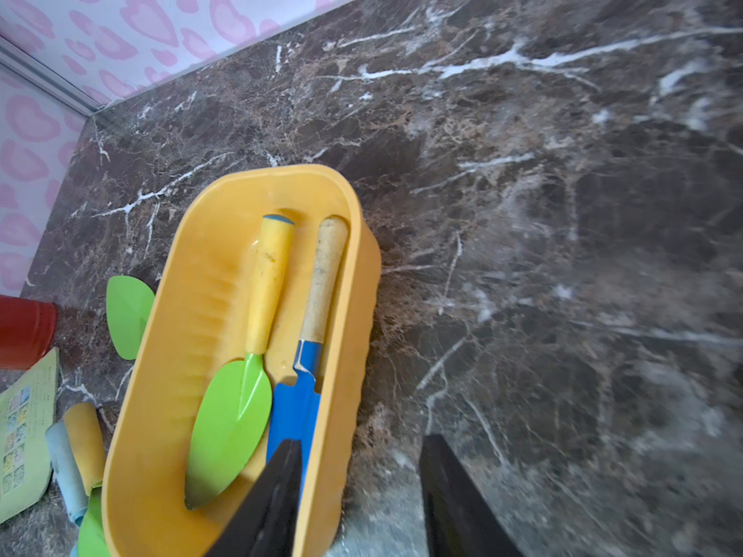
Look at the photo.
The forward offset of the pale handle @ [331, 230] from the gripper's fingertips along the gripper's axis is 15.9 cm.
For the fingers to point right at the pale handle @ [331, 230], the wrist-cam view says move up.
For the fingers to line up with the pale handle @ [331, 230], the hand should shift 1.8 cm left.
